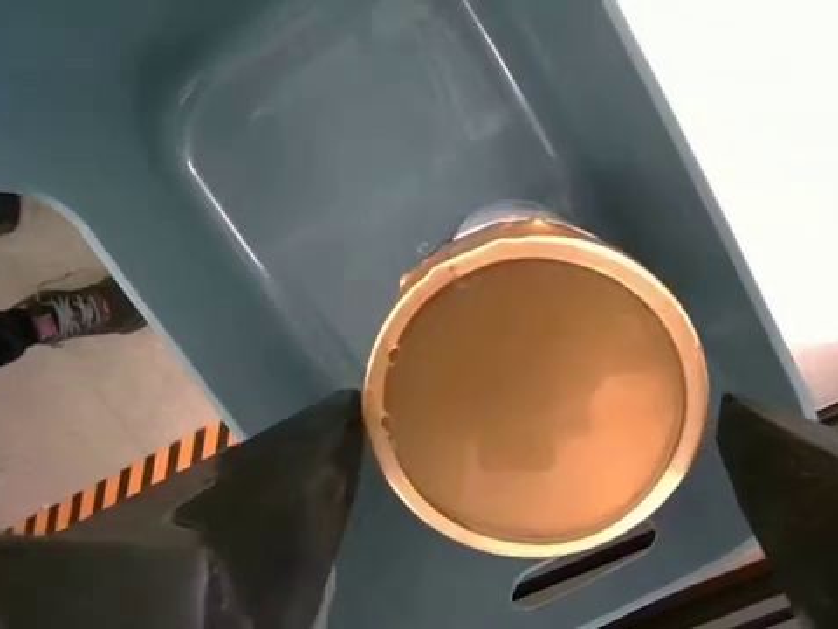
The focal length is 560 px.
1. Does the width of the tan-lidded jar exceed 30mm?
Yes.
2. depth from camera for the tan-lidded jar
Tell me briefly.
The tan-lidded jar sits 101mm from the camera.
